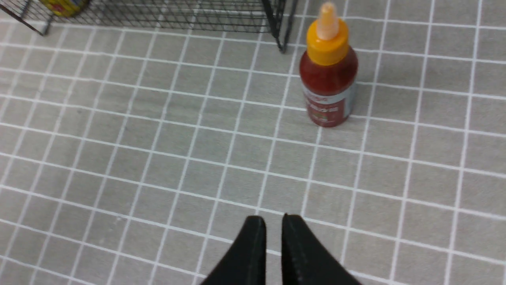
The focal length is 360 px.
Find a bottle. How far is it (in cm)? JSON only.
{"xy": [329, 60], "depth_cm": 27.8}
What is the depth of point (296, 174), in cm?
39.3
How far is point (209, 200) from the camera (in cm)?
41.0
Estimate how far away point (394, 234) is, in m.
0.355
